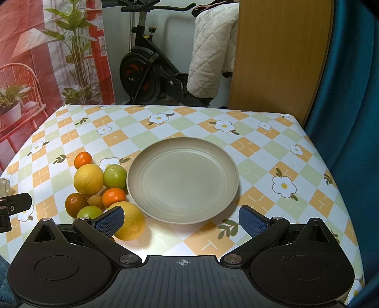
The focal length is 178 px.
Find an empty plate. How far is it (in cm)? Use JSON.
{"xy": [182, 180], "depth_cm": 32.1}
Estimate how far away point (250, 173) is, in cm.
33.5
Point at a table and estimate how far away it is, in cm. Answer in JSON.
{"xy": [260, 147], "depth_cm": 38.8}
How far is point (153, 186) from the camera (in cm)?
31.3
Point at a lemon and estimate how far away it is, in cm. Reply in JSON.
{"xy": [131, 221], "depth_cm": 22.1}
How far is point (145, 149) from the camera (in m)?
0.35
